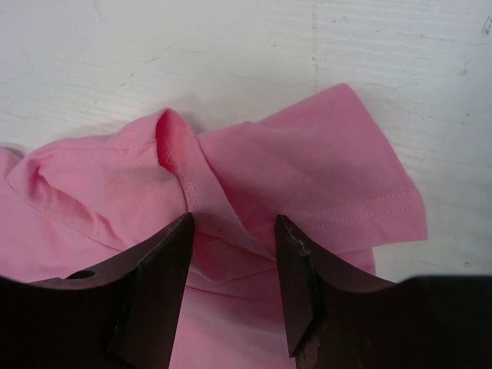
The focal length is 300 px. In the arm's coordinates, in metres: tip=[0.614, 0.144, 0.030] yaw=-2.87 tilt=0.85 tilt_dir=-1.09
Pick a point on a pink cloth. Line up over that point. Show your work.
Pink cloth: pixel (82, 199)
Where the gripper would land: (233, 222)
Gap right in the image ~ -0.085 m
Gap up in the image ~ 0.009 m
Image right, in the arm's axes = (cos(yaw), sin(yaw)) = (cos(-2.87), sin(-2.87)) = (-0.963, -0.268)
Image up, in the arm's axes = (-sin(yaw), cos(yaw)) = (0.268, -0.963)
Move = gap right * image right + gap up * image up = -0.085 * (-0.963, -0.268) + 0.009 * (0.268, -0.963) = (0.084, 0.014) m
New position = tip + move = (0.614, 0.144) + (0.084, 0.014) = (0.698, 0.158) m
Distance to move = sqrt(0.084**2 + 0.014**2) = 0.085 m
Already lined up (within 0.02 m)? 0.085 >= 0.02, so no
